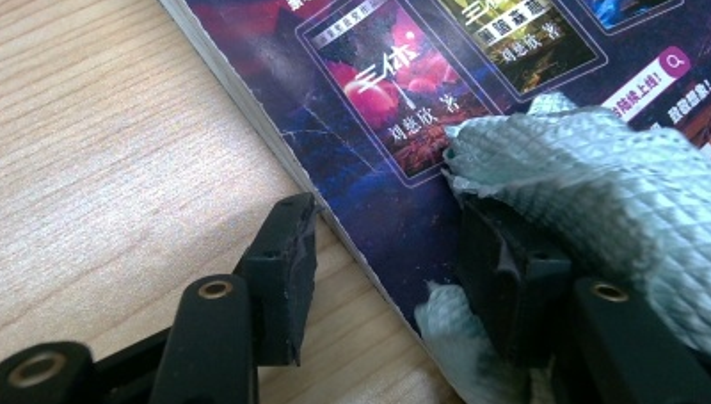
**how far away is pixel x=651, y=185 from the camera in this shot**
about 0.062 metres

**Judging from the image, how far is pixel x=479, y=251 from the magazine at x=367, y=194?**
about 0.038 metres

**Say how far pixel x=651, y=185 is from pixel x=112, y=175.**
about 0.122 metres

